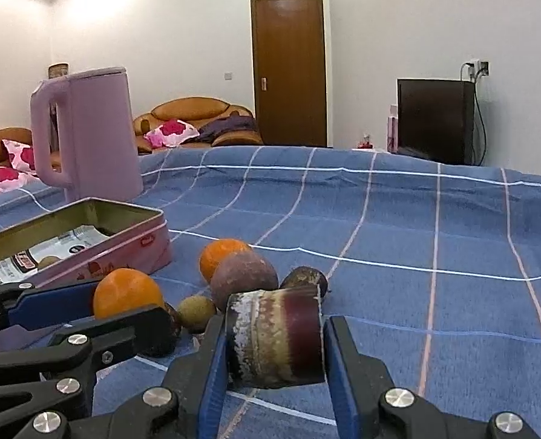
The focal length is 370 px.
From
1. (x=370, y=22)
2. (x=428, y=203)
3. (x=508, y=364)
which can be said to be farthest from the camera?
(x=370, y=22)

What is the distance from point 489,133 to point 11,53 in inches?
172.04

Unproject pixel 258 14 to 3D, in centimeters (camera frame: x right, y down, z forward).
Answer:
(-15.5, -249.9, 403.1)

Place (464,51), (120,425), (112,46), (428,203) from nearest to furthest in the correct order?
(120,425) → (428,203) → (464,51) → (112,46)

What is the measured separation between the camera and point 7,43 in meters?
2.922

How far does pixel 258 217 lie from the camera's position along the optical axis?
453mm

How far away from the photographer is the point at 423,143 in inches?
74.86

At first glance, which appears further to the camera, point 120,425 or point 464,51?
point 464,51

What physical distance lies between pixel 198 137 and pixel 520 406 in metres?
3.620

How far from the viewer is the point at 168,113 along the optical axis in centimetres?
389.6

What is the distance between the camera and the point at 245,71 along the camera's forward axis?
13.900 ft

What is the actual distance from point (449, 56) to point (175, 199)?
6.087ft

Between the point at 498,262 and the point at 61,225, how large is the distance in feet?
1.561

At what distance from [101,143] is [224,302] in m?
0.401

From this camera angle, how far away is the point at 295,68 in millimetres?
4295

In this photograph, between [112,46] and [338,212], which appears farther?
[112,46]

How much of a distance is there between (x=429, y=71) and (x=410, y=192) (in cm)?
195.4

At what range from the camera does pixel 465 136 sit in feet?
4.880

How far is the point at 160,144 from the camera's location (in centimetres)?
346.3

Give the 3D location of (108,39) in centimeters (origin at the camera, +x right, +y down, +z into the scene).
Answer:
(-201.0, -224.0, 390.5)

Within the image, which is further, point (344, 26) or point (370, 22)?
point (344, 26)

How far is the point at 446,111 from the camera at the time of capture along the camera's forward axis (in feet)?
5.263

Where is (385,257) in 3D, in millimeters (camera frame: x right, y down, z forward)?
(108, 36, 338)
